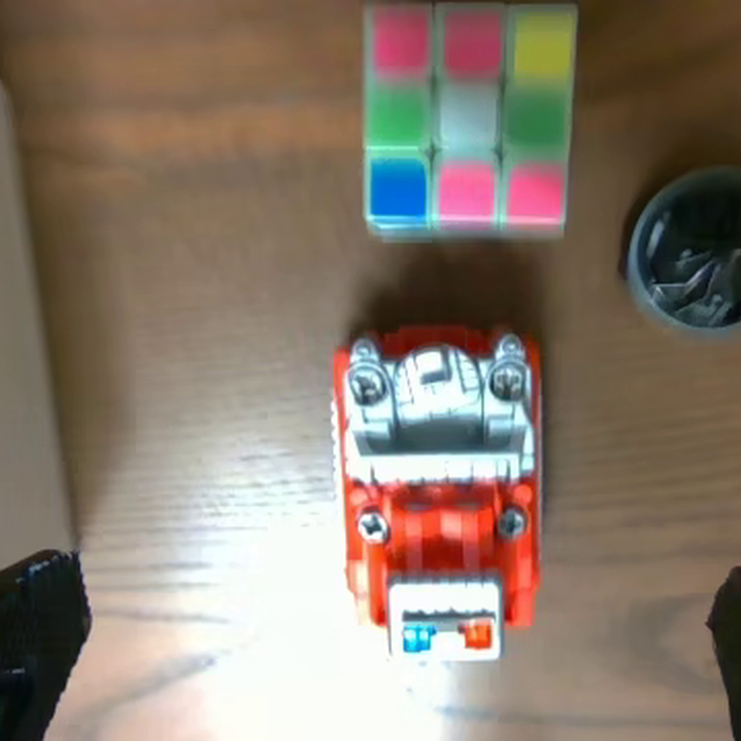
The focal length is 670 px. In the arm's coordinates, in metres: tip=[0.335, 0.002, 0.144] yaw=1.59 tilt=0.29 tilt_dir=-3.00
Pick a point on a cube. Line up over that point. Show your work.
Cube: at (466, 99)
Going straight down, the gripper lands at: (406, 449)
Error right in the picture: about 0.015 m
Error up in the picture: about 0.094 m
Picture right, in the arm's axes = (cos(yaw), sin(yaw)) = (cos(1.59), sin(1.59)) = (-0.019, 1.000)
Picture up, in the arm's axes = (-sin(yaw), cos(yaw)) = (-1.000, -0.019)
Move = error right * picture right + error up * picture up = 0.015 * (-0.019, 1.000) + 0.094 * (-1.000, -0.019) = (-0.094, 0.013) m
Goal = tip + move = (0.335, 0.002) + (-0.094, 0.013) = (0.241, 0.015) m
Length of the move = sqrt((-0.094)^2 + 0.013^2) = 0.095 m
Lined up already (within 0.02 m)? 0.095 >= 0.02, so no
